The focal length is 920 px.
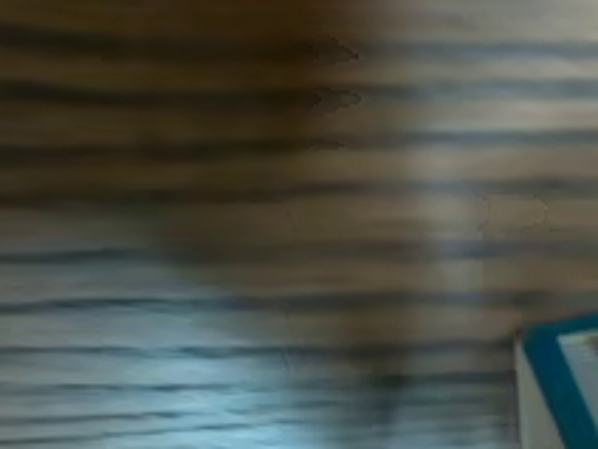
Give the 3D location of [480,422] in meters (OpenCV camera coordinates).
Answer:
(0.020, 0.022, 0.100)

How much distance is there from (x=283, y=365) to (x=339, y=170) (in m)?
0.022

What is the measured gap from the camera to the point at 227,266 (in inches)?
3.52

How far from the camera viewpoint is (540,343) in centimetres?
9.1

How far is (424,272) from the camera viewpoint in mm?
91

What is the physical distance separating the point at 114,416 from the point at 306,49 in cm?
4.3

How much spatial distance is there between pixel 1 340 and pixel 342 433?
0.116ft

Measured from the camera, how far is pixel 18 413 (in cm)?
9.6

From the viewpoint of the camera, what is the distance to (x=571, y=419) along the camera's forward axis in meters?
0.081

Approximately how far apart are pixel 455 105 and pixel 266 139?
1.7 centimetres

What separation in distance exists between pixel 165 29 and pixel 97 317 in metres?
0.029

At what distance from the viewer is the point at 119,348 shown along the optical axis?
93mm

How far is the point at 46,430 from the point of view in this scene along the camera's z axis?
98 mm

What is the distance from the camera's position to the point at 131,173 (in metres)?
0.085

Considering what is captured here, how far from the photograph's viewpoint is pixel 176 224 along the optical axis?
0.087m

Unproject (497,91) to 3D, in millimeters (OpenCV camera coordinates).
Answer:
(18, -12, 82)

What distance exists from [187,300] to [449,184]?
27 mm

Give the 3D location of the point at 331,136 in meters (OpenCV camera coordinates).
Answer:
(0.003, -0.008, 0.084)
